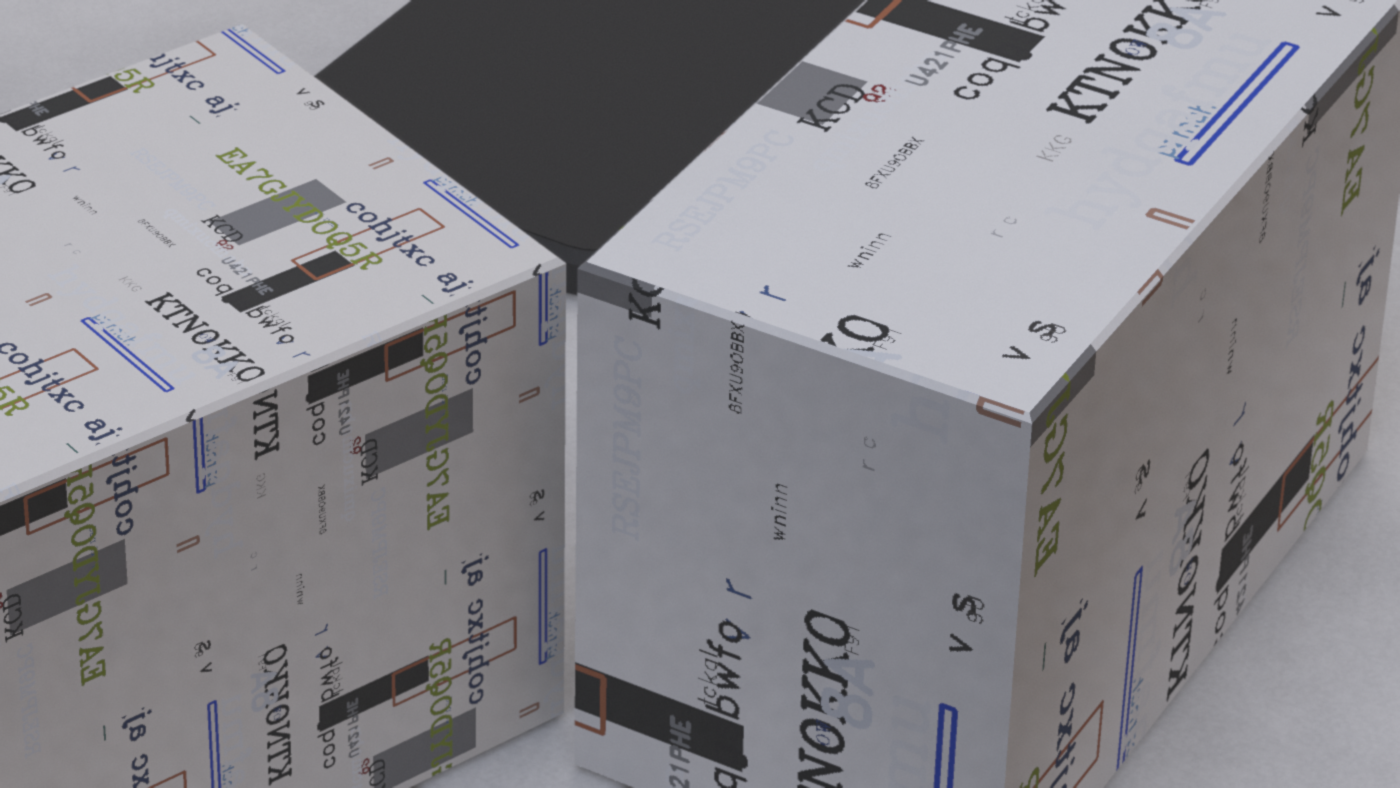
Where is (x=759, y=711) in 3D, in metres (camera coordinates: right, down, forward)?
(0.007, 0.040, 0.591)

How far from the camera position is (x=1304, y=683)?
632 mm

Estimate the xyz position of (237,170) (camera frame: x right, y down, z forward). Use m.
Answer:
(-0.058, -0.028, 0.595)

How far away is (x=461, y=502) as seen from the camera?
0.589 m

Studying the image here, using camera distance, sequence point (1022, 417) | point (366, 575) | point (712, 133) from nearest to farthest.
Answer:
1. point (1022, 417)
2. point (366, 575)
3. point (712, 133)

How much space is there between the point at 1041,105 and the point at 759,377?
0.203ft

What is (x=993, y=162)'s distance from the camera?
0.588 meters

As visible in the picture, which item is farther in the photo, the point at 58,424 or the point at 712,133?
the point at 712,133

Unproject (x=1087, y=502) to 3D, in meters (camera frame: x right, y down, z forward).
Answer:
(0.047, 0.013, 0.571)

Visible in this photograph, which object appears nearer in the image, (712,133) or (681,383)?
(681,383)

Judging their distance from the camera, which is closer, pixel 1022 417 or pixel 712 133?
pixel 1022 417

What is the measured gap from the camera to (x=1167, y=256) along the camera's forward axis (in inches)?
22.52

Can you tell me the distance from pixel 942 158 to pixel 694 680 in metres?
0.072

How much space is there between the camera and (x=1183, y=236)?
0.576 metres

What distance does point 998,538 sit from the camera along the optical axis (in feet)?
1.825

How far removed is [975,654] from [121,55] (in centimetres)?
24.0

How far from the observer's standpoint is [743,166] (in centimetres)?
58.6

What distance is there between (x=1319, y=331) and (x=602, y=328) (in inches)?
4.47

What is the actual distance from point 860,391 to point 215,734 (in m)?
0.092

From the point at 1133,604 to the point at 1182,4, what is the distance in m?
0.081

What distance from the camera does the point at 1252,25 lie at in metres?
0.616

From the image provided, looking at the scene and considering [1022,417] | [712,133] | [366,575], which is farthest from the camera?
[712,133]

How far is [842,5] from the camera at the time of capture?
2.478 feet
